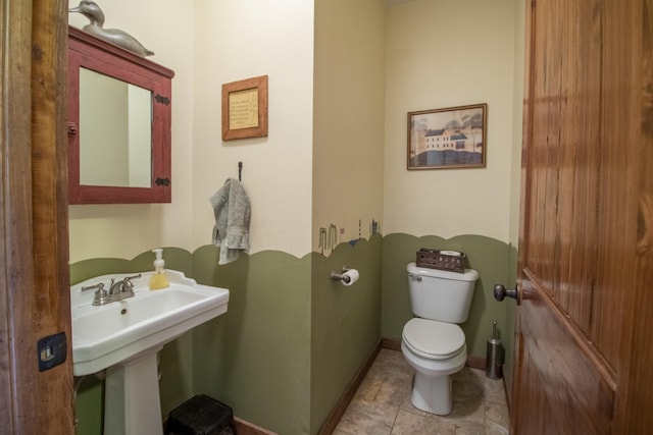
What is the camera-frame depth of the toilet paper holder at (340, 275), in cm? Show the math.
Edges: (330, 278), (350, 278)
Physical size across the line of sight ~ 10.4 cm
Size in the image = 350 - 330 = 20 px
Focal length ~ 290 px
Distance from the camera = focal length * physical size / size in the image = 290 * 10.4 / 20 = 150.8 cm
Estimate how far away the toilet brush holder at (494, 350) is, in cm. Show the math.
Edges: (496, 321), (494, 379)
Physical size across the line of sight ~ 39.5 cm
Size in the image = sqrt((496 - 494)**2 + (379 - 321)**2) = 58 px
Distance from the camera = focal length * physical size / size in the image = 290 * 39.5 / 58 = 197.5 cm
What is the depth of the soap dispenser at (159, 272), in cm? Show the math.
Edges: (153, 250), (161, 289)
Physical size across the line of sight ~ 18.5 cm
Size in the image = sqrt((161 - 153)**2 + (289 - 250)**2) = 40 px
Distance from the camera = focal length * physical size / size in the image = 290 * 18.5 / 40 = 134.1 cm
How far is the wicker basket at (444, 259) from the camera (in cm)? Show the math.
Edges: (415, 255), (467, 263)
Physical size across the line of sight ~ 36.3 cm
Size in the image = sqrt((467 - 415)**2 + (263 - 255)**2) = 53 px
Distance from the camera = focal length * physical size / size in the image = 290 * 36.3 / 53 = 198.6 cm
